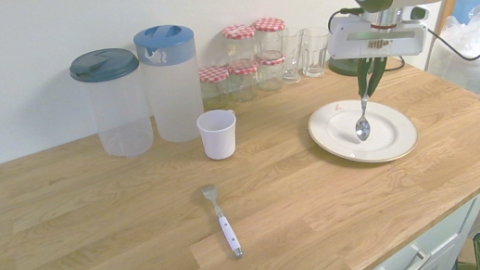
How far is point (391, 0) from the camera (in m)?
0.543
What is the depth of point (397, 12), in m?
0.668
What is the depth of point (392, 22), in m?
0.678
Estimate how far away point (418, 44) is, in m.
0.738
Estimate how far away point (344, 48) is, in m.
0.724
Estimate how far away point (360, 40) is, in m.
0.718
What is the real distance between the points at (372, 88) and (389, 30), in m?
0.138
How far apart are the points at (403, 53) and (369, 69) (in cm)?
7.4
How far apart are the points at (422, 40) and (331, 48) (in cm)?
18.5
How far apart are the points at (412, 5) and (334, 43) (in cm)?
17.1
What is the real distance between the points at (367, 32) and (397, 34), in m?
0.063
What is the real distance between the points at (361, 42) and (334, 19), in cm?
7.1
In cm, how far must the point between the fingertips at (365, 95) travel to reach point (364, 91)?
2.1
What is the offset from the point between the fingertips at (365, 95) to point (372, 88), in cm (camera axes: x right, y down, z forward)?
1.1, -1.1, -2.1
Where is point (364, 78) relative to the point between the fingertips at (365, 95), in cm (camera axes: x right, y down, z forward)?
-1.2, -3.0, -3.9
